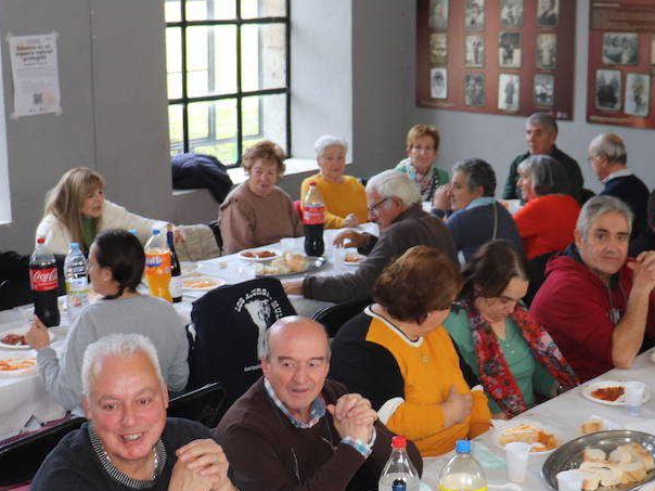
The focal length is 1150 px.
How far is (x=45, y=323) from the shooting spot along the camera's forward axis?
525 centimetres

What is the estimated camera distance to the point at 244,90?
10.1 m

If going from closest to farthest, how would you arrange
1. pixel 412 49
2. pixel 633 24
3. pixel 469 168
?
1. pixel 469 168
2. pixel 633 24
3. pixel 412 49

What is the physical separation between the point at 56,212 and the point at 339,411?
336 centimetres

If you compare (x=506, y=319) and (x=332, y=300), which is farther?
(x=332, y=300)

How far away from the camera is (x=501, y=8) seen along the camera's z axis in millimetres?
9757

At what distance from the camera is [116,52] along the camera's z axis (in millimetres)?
8262

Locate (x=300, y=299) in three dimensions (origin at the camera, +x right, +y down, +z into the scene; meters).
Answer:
(-0.13, 0.28, 5.92)

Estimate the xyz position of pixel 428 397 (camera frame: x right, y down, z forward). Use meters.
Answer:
(0.35, 0.53, 3.93)

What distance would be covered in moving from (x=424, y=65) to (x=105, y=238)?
642 cm

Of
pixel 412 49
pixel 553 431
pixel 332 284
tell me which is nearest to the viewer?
pixel 553 431

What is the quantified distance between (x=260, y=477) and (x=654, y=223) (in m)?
3.02

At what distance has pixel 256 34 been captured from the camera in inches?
400

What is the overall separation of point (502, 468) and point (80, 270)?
2815mm

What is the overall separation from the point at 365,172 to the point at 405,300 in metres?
6.59

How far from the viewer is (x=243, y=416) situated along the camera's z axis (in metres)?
3.26

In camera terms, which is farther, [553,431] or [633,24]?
[633,24]

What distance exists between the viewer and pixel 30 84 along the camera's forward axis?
7753 millimetres

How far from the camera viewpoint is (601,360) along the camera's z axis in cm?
478

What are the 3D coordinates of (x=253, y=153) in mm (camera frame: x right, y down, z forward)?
(-473, -589, 7448)

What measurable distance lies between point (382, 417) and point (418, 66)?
23.5 ft

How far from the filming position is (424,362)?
155 inches

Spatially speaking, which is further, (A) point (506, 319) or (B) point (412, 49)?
(B) point (412, 49)
